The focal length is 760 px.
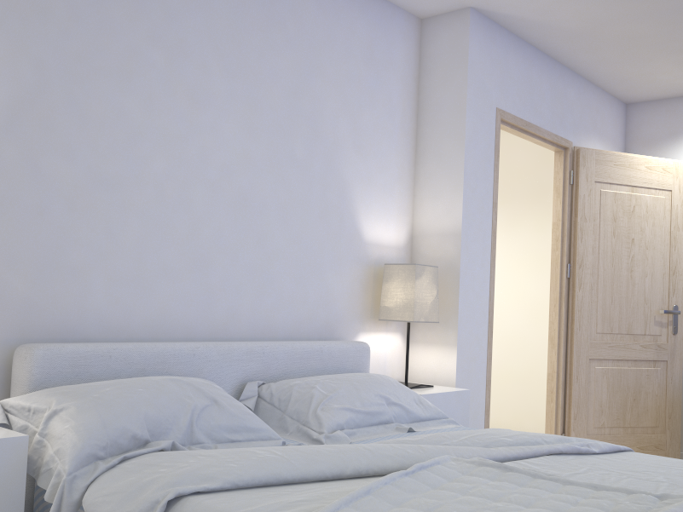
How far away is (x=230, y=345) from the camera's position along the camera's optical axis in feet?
9.19

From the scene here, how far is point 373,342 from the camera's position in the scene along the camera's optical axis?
368 cm

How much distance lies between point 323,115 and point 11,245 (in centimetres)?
154

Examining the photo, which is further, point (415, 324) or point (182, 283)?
point (415, 324)

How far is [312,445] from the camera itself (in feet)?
6.92

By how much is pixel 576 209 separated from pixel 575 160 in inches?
12.0

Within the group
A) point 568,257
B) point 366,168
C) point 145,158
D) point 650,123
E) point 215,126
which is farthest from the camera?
point 650,123

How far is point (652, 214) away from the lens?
4809 mm

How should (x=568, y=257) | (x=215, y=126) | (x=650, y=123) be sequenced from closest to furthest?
(x=215, y=126) → (x=568, y=257) → (x=650, y=123)

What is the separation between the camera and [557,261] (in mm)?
4624

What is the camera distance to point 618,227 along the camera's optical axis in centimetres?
472

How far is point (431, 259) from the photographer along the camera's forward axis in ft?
12.6

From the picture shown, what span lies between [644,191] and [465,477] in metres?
3.49

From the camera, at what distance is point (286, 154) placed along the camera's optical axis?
3246 millimetres

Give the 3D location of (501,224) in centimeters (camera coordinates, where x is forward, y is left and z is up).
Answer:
(596, -127, 25)

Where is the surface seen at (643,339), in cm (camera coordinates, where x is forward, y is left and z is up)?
(475, -192, -53)

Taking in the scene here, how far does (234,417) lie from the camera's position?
2340 millimetres

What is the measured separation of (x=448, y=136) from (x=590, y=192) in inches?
52.0

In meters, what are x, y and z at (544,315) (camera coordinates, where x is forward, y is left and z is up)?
(5.65, -1.53, -0.45)

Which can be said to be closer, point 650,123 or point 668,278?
point 668,278

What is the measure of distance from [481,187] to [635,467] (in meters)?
1.90

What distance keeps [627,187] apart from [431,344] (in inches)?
74.3

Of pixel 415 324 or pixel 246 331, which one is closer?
pixel 246 331
